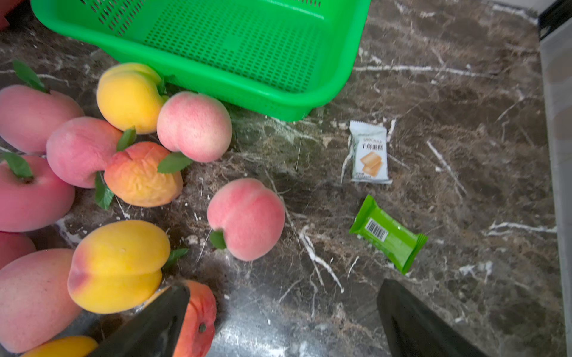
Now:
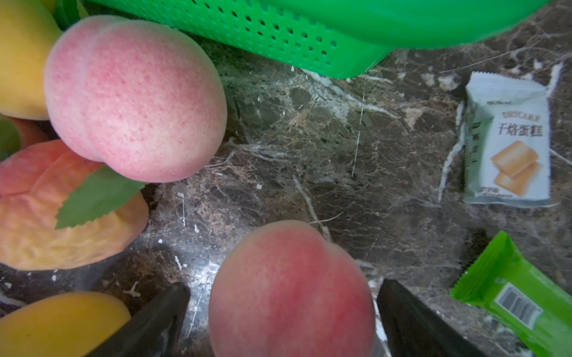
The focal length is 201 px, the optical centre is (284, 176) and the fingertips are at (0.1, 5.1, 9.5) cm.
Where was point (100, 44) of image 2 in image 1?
[189, 102]
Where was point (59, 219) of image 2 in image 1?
[158, 168]
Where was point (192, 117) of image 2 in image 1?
[219, 131]
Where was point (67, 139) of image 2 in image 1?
[165, 137]
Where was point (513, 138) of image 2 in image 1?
[370, 150]
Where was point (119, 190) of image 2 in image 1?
[179, 162]
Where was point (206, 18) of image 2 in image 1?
[226, 94]
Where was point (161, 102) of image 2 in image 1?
[209, 123]
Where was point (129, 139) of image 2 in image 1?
[195, 136]
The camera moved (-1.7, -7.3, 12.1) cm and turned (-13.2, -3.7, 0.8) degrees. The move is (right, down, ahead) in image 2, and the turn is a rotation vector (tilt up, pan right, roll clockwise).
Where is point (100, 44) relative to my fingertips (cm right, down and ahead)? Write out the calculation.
Same point in image 1: (189, 102)
Lens distortion: small
Corrected for the turn = (189, 102) rotated by (13.2, 3.7, -0.8) degrees = (193, 48)
Parallax in x = 193 - 100 = 93 px
Pixels from centre = 193 - 284 = -91 px
Depth = (focal length * move right - pixels from centre * move ahead) / parallax = (201 * (-1.7) - (-91) * 12.1) / 93 = (-341.7 - (-1101.1)) / 93 = 759.4 / 93 = 8.2 cm
Right of the camera ≈ -7.5 cm
Down from the camera ≈ -5.0 cm
Offset = (right, down, depth) - fingertips = (-7.5, -5.0, 8.2) - (0.1, 5.1, 9.5) = (-7.6, -10.1, -1.3) cm
Between the fingers? no
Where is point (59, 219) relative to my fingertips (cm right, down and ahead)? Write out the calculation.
Same point in image 1: (158, 168)
Lens distortion: small
Corrected for the turn = (158, 168) rotated by (13.2, 3.7, -0.8) degrees = (171, 123)
Parallax in x = 171 - 59 = 112 px
Pixels from centre = 171 - 284 = -113 px
Depth = (focal length * move right - pixels from centre * move ahead) / parallax = (201 * (-1.7) - (-113) * 12.1) / 112 = (-341.7 - (-1367.3)) / 112 = 1025.6 / 112 = 9.2 cm
Right of the camera ≈ -10.4 cm
Down from the camera ≈ 1.8 cm
Offset = (right, down, depth) - fingertips = (-10.4, 1.8, 9.2) - (0.1, 5.1, 9.5) = (-10.5, -3.3, -0.3) cm
Between the fingers? no
